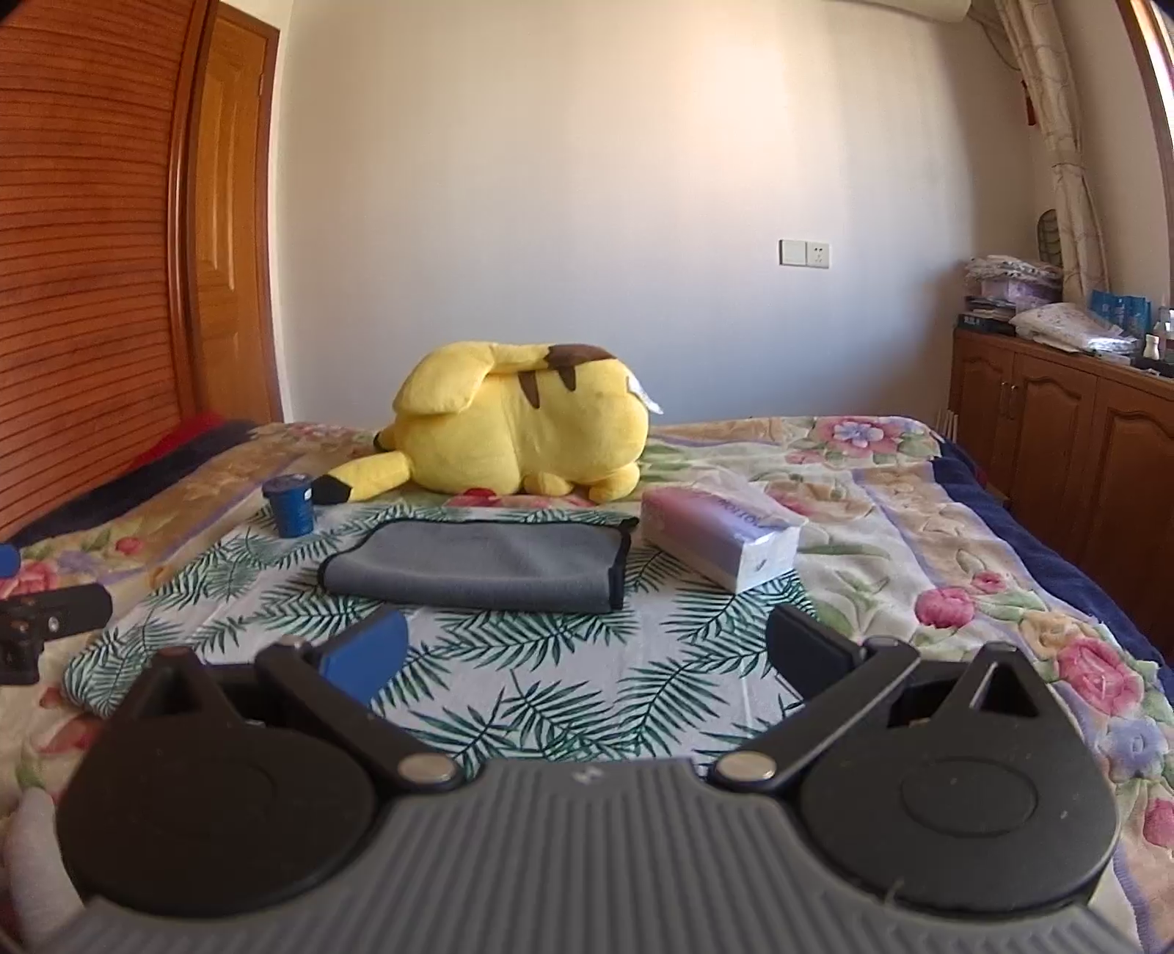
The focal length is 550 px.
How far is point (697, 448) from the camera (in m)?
0.93
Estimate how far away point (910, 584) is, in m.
0.50
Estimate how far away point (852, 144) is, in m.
1.35
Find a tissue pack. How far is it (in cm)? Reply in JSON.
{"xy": [720, 536], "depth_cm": 47.8}
